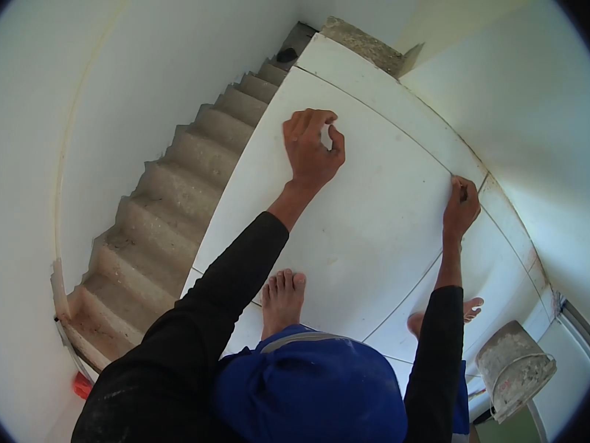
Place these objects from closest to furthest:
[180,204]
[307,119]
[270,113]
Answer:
[307,119] → [270,113] → [180,204]

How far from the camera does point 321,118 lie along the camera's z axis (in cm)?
31.7

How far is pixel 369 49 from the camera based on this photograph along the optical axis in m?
0.365

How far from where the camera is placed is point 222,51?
1458mm

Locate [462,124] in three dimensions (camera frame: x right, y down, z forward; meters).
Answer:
(0.361, -0.203, 0.354)

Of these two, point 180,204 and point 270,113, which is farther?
point 180,204

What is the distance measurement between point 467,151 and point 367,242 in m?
0.321

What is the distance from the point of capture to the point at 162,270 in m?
1.233

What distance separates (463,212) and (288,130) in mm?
363

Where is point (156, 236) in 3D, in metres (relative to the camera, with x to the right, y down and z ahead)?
(-0.887, 0.101, 1.260)

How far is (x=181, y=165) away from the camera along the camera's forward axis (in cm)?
142.9

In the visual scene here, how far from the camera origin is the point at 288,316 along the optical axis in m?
0.479

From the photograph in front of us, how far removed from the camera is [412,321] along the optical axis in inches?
19.52

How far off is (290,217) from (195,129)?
5.225 ft

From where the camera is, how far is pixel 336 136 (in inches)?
13.55

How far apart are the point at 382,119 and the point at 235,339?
596 millimetres

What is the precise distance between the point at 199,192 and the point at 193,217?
0.576 ft

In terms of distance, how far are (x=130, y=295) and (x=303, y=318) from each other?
1284mm

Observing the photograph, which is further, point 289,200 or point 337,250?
point 337,250

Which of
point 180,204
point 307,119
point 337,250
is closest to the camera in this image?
point 307,119

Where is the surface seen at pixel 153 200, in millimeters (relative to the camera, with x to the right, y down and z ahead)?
(-947, -142, 1311)

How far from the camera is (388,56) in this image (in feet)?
1.201

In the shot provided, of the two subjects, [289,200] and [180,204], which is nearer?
[289,200]
